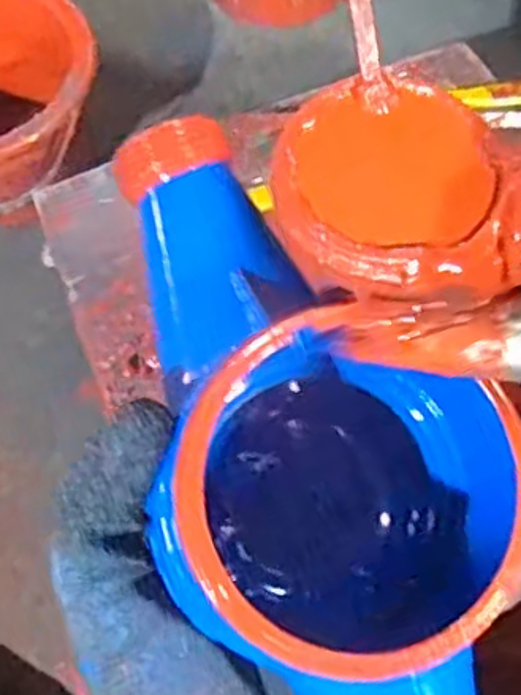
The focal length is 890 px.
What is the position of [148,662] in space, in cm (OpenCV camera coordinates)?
(-2.7, 7.6, 22.0)

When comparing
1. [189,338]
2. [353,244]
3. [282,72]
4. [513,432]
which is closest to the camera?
[513,432]

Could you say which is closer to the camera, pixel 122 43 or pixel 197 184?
pixel 197 184

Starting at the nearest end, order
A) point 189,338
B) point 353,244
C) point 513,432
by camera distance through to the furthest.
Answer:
1. point 513,432
2. point 189,338
3. point 353,244

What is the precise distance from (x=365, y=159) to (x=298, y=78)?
48.8cm

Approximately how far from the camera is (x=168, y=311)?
0.778 feet

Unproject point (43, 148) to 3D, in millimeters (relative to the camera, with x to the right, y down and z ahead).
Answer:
(-206, -191, 870)

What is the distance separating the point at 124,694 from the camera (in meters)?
0.22

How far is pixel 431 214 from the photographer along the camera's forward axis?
1.780 feet

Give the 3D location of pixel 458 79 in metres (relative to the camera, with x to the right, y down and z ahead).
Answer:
(0.170, -0.230, 0.755)

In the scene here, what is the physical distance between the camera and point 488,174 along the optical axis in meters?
0.55

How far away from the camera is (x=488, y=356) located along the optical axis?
0.18 metres

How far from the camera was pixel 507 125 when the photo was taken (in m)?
0.71

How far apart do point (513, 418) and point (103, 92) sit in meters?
0.93

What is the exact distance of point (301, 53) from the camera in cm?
99.9

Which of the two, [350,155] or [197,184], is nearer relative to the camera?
[197,184]

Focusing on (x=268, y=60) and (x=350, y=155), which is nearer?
(x=350, y=155)

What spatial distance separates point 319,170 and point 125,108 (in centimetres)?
53.6

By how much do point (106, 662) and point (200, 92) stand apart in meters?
0.89

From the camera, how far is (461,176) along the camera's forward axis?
546 mm

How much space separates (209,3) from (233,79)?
0.370 ft

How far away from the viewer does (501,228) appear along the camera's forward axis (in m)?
0.54

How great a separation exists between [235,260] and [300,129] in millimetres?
357
